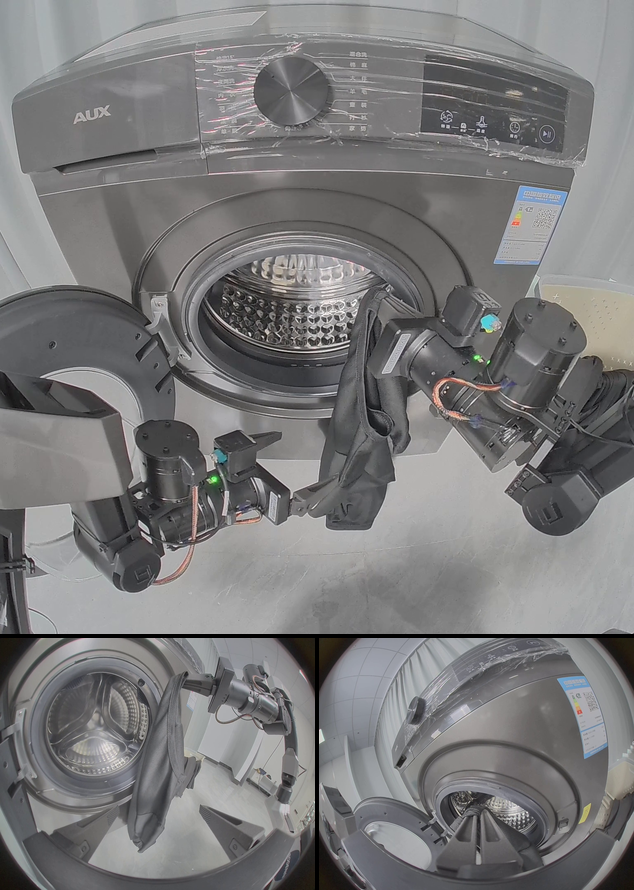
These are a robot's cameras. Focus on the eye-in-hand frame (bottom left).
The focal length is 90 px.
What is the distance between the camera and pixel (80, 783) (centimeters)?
17.7
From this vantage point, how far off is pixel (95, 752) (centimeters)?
38.9
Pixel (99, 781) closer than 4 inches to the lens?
No
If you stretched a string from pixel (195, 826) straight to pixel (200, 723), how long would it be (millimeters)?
1888
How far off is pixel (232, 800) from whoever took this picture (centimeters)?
82.1
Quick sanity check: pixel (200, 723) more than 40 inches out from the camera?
Yes
